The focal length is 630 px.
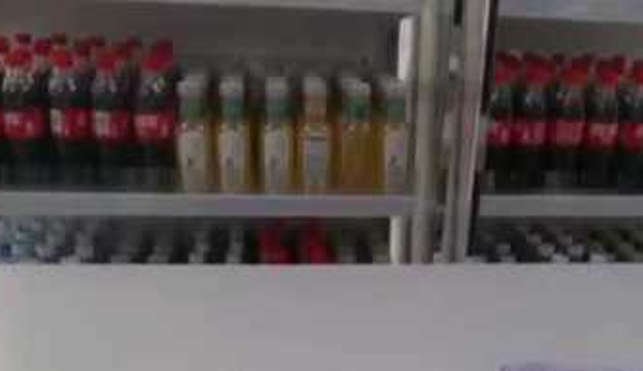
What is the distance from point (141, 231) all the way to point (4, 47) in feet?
1.453

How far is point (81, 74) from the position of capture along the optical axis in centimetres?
110.2

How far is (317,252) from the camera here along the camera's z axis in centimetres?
120.9

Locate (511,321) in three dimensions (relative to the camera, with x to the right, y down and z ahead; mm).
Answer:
(163, 117, 525)

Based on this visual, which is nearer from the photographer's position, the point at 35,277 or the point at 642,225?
the point at 35,277

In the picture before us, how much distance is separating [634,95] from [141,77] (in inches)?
35.56

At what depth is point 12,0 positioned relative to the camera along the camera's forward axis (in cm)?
137.6

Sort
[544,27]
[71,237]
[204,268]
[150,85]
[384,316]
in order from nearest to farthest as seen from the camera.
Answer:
[384,316]
[204,268]
[150,85]
[71,237]
[544,27]

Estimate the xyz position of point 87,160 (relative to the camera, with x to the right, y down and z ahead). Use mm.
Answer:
(-411, -41, 1131)

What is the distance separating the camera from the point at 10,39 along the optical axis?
4.061 feet

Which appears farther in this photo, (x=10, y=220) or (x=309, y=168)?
(x=10, y=220)

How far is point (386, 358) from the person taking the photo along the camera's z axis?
46.6 cm

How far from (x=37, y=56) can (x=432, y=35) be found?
27.15 inches

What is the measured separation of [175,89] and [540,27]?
0.852m

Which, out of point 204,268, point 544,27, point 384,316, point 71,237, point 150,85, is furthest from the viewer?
point 544,27

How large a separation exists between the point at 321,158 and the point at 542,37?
26.26 inches

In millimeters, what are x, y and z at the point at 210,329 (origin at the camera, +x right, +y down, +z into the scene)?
(-89, 116, 503)

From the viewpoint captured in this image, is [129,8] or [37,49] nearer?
[37,49]

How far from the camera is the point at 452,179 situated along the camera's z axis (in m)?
1.058

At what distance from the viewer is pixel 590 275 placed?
63.0cm

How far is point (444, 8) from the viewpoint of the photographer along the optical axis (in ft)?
3.492

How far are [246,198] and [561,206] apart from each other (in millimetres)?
592

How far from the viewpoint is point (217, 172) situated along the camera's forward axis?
1.157 metres
